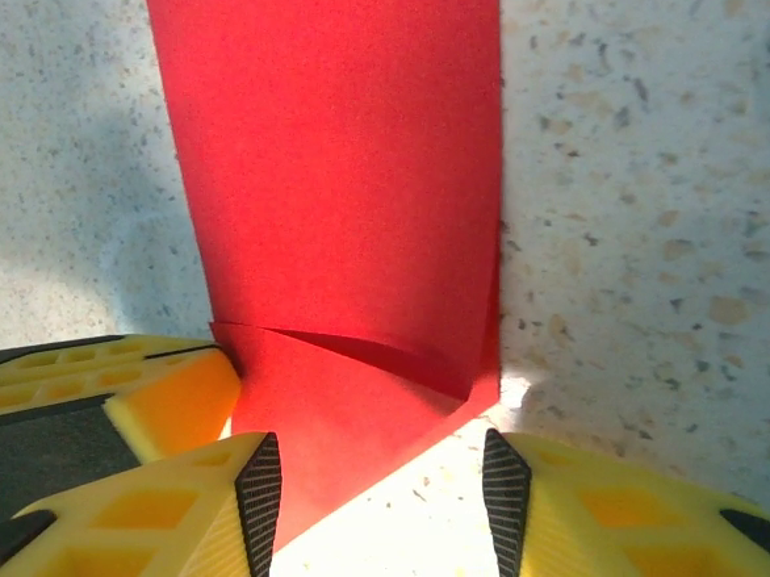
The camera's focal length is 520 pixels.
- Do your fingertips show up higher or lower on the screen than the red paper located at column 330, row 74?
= lower
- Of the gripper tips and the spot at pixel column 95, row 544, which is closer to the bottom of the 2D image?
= the spot at pixel column 95, row 544
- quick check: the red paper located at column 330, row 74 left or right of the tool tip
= left
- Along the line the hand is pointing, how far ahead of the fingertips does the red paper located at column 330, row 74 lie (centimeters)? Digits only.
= 4.0
